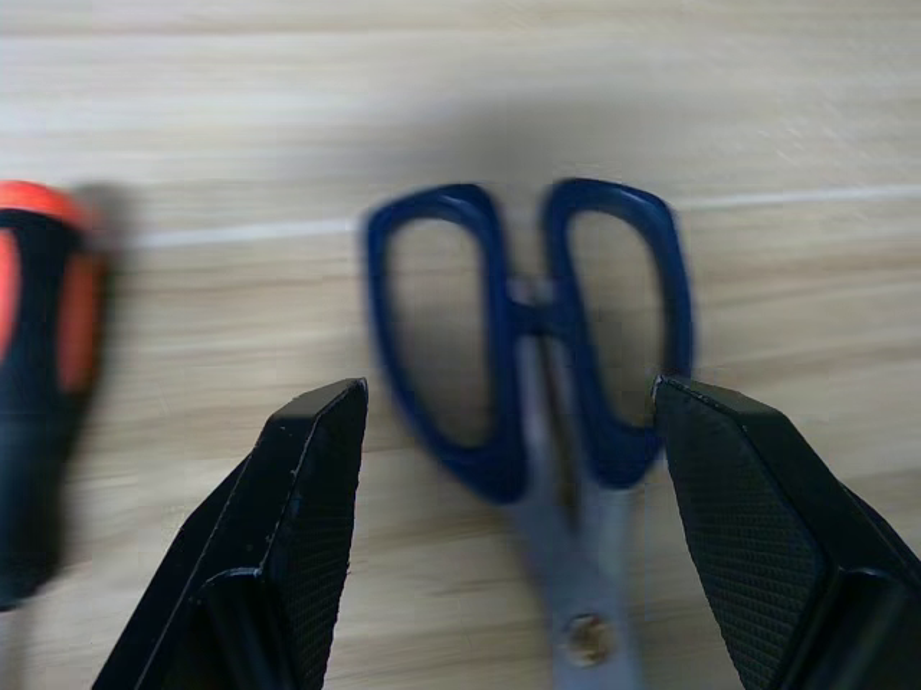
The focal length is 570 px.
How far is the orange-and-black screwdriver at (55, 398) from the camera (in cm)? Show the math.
Physical size ≈ 8.9 cm
Opposite edges: (55, 189), (55, 574)
Size in the image = 574 − 189 = 385 px
Depth = focal length × physical size ÷ size in the image = 570 × 8.9 ÷ 385 = 13.2 cm
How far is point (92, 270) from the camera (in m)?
0.140
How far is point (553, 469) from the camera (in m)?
0.133
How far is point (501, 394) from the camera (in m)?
0.139
